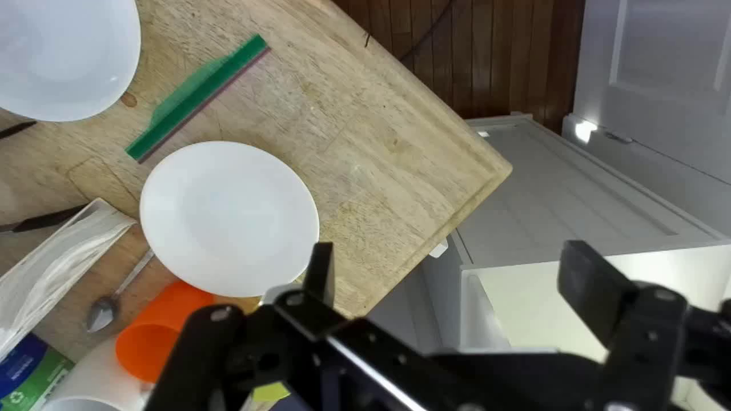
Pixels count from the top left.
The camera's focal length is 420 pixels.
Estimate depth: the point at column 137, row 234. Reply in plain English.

It's 43.5 cm away.

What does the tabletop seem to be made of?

Light-coloured wood

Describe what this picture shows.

A black gripper is above a worn wooden tabletop holding white plates, a spoon, an orange cup-like object and a green strip-shaped item, with white cabinetry and a dark wood floor off to the side.

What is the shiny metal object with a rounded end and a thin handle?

It is a spoon.

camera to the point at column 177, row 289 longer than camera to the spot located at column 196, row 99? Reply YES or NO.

YES

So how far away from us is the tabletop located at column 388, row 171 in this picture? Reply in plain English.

The depth is 41.0 cm.

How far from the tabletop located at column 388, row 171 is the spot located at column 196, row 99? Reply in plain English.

Just about 18.8 cm.

